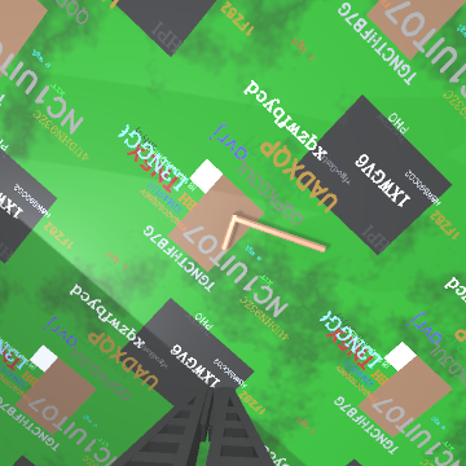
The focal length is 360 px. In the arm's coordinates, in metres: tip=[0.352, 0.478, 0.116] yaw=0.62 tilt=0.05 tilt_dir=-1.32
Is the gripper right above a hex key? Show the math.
Hex key: at (268, 231)
Going straight down, the gripper lands at: (244, 260)
Offset right in the picture ~ 0.015 m
Offset up in the picture ~ 0.020 m
Picture right, in the arm's axes = (cos(yaw), sin(yaw)) = (cos(0.62), sin(0.62)) = (0.814, 0.581)
Picture up, in the arm's axes = (-sin(yaw), cos(yaw)) = (-0.581, 0.814)
Move = offset right * picture right + offset up * picture up = 0.015 * (0.814, 0.581) + 0.020 * (-0.581, 0.814) = (0.001, 0.025) m
Target = tip + move = (0.352, 0.478) + (0.001, 0.025) = (0.353, 0.503) m
Length of the move = sqrt(0.001**2 + 0.025**2) = 0.025 m
Lined up (within 0.02 m)? 0.025 >= 0.02, so no
